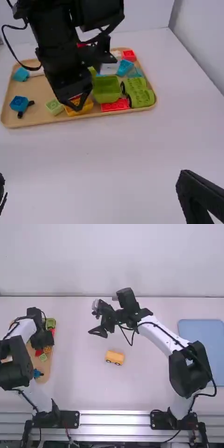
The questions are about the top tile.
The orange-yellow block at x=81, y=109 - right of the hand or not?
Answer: No
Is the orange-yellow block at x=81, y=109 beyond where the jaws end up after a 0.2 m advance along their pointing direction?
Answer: Yes
